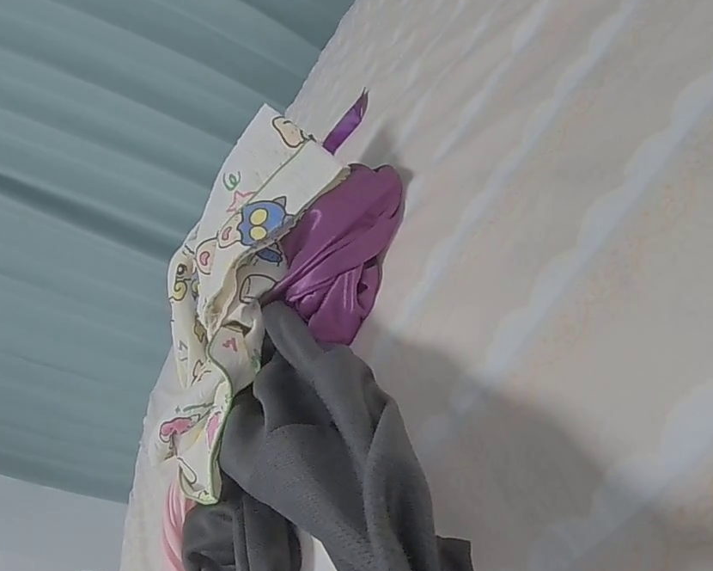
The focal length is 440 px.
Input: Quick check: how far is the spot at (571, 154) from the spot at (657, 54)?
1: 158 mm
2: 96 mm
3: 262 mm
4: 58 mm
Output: 4
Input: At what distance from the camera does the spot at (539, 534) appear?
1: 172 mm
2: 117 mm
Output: 2
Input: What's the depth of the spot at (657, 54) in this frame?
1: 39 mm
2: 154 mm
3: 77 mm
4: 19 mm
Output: 2
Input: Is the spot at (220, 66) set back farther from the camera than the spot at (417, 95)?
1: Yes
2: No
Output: 1
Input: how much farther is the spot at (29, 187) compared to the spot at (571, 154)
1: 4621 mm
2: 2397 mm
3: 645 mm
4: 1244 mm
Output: 4
